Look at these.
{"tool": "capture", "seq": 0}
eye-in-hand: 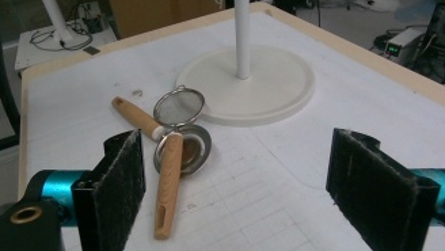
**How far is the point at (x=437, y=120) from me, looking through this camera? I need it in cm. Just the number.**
36.4

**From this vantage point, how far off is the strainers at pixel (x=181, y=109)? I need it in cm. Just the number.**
41.5

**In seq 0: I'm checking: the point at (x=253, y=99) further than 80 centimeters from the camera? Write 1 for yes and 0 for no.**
0

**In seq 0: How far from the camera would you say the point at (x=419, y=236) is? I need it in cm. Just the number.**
7.1

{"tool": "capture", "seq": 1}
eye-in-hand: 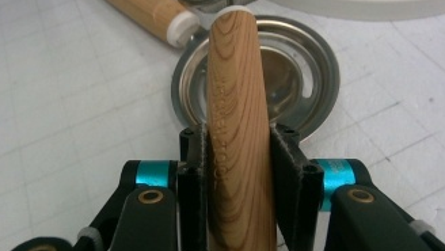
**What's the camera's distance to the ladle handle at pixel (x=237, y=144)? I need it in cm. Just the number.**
8.3

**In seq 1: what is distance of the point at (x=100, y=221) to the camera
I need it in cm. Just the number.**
6.5

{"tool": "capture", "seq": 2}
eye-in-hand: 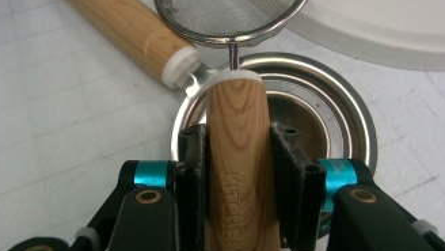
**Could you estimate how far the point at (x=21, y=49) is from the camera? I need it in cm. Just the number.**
13.9

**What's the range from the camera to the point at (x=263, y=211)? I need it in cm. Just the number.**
7.7

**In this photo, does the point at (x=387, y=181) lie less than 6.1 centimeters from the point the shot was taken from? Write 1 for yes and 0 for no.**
0

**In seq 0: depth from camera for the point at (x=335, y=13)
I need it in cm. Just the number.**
236.8

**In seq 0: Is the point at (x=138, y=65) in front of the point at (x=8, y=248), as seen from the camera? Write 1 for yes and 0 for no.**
0

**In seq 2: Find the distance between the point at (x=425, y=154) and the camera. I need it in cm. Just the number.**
12.4

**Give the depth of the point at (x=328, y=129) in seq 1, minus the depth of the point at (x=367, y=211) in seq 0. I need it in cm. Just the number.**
4.7

